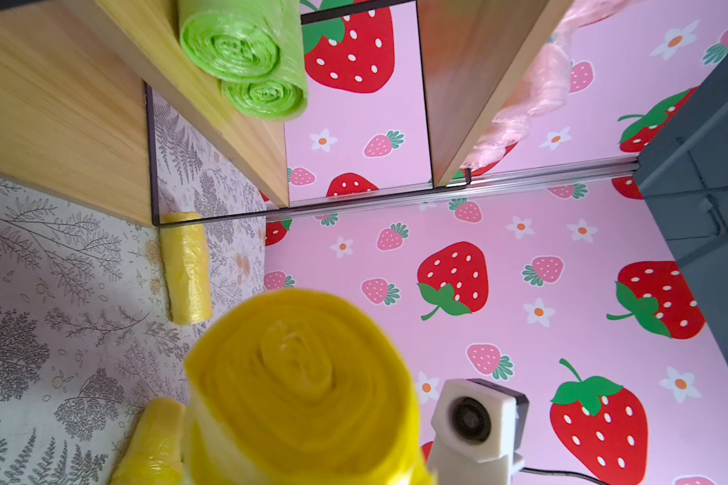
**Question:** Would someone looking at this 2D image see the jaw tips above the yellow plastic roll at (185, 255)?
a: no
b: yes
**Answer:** a

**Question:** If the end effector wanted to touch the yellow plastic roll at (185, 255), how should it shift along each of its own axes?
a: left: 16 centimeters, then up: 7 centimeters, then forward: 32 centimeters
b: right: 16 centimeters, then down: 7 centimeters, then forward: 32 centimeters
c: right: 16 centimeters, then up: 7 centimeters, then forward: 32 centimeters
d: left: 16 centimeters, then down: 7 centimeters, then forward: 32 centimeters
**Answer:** d

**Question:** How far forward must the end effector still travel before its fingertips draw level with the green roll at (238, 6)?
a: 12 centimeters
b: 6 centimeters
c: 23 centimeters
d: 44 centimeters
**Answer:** a

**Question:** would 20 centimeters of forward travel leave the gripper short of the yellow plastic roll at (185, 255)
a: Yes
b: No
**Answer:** a

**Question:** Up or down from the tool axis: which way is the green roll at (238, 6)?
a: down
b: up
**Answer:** b

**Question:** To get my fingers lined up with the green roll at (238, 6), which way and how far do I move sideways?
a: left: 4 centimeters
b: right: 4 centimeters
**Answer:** a

